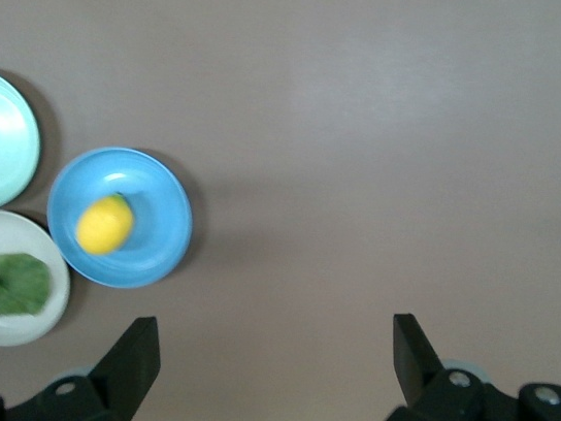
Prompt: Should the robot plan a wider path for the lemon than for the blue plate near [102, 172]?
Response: No.

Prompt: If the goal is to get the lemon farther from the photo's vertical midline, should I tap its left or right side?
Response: Right.

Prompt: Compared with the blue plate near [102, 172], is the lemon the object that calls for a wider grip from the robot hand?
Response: No.

